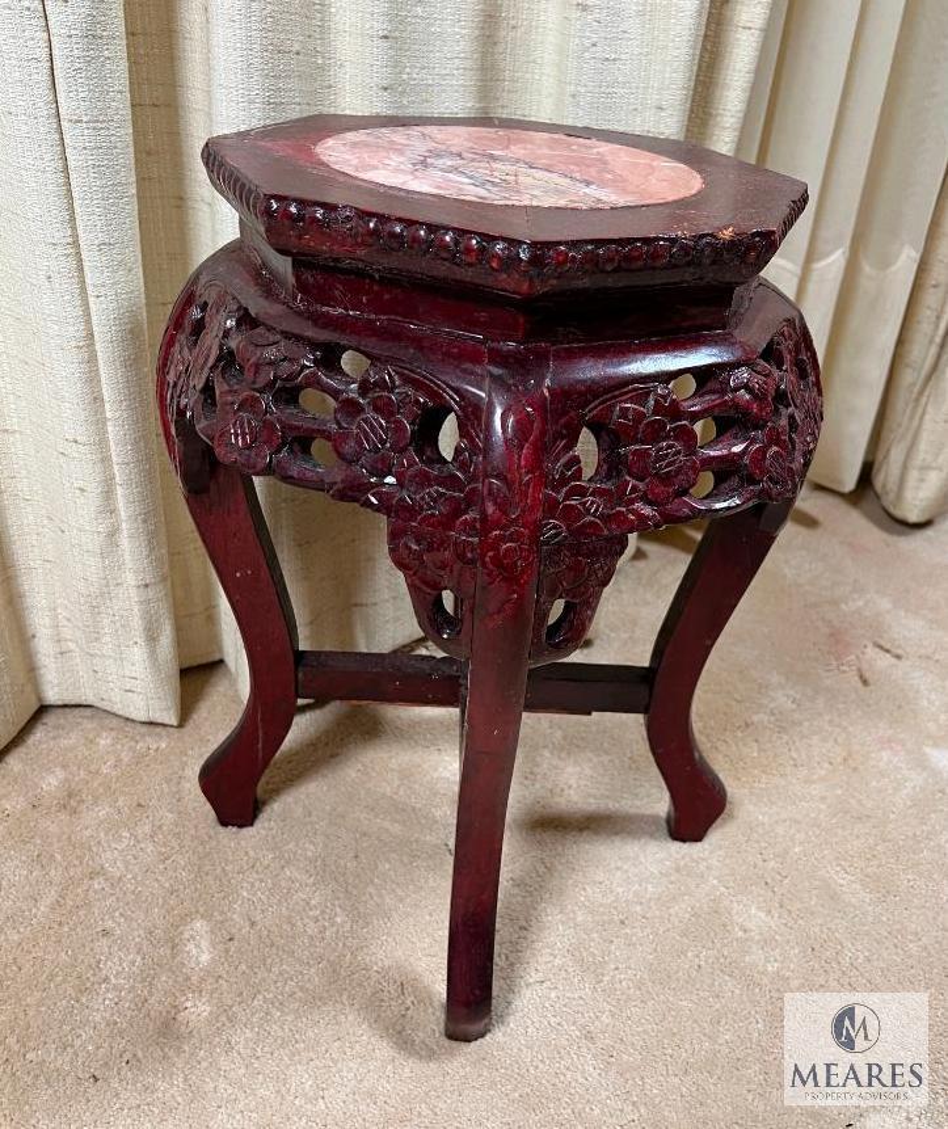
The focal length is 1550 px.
Compute the depth of the pierced floral carving located at [453, 493] in camera coordinates. Report lengths in inches. Answer in a sentence. Answer: The pierced floral carving located at [453, 493] sits about 26.8 inches away.
Next, the distance between the pink marble slab located at [509, 165] and the pierced floral carving located at [453, 493]. Report lengths in inches. Tell me briefly. Answer: Somewhere around 7.7 inches.
What's the depth of the octagonal table top located at [502, 199] in this frame (inches)? Tell me briefly. Answer: Roughly 27.7 inches from the viewpoint.
Distance, the carved wooden stand located at [500, 459] to the octagonal table top located at [502, 199] (inches)? Tell me briefly. Answer: Approximately 5.0 inches.
